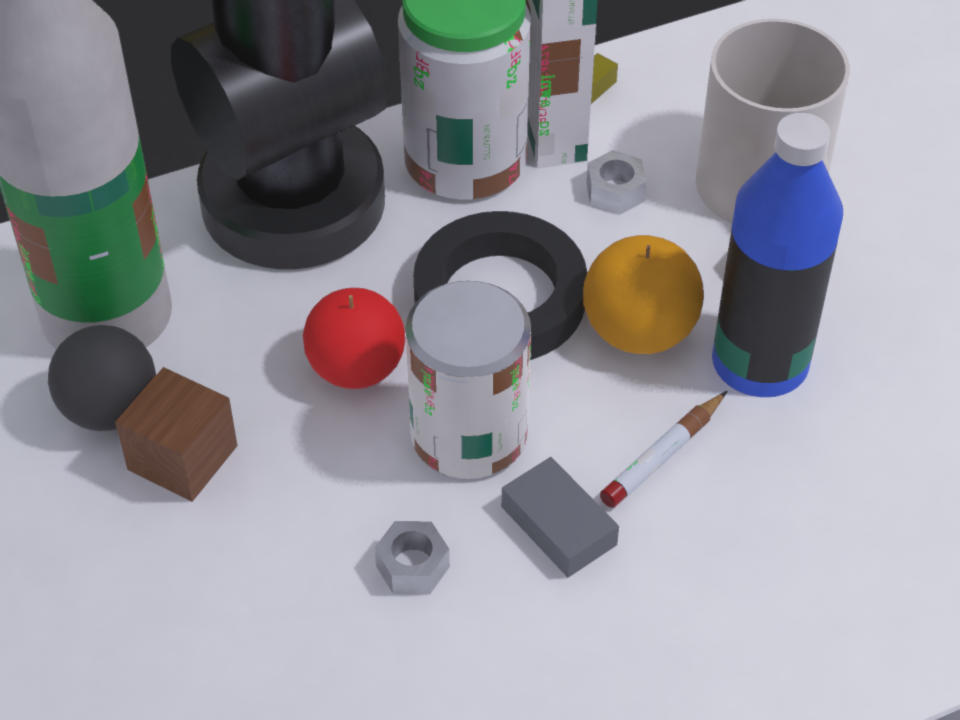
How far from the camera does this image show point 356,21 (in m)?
1.168

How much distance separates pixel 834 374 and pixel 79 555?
493mm

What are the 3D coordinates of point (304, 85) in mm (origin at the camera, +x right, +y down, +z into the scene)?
(-111, -173, 1154)

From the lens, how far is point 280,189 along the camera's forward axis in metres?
1.224

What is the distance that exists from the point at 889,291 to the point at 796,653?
0.294m

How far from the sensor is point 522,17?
1.196 meters

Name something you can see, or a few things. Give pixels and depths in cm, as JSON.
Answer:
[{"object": "bottle", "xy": [779, 264], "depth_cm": 108.2}, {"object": "ball", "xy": [98, 375], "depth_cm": 111.5}]

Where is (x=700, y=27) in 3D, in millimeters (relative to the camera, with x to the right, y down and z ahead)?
(170, -256, 1408)

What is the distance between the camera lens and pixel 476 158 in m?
1.254

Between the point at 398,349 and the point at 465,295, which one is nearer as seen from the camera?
the point at 465,295

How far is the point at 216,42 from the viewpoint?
114.6 cm

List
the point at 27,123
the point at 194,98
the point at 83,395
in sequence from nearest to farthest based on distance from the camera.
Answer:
the point at 27,123
the point at 83,395
the point at 194,98

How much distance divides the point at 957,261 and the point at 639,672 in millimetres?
397

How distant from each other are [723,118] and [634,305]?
0.514ft

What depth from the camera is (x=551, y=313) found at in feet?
3.916

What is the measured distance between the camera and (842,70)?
1223 millimetres

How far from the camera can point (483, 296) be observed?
3.573ft

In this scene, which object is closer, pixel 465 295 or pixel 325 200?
pixel 465 295
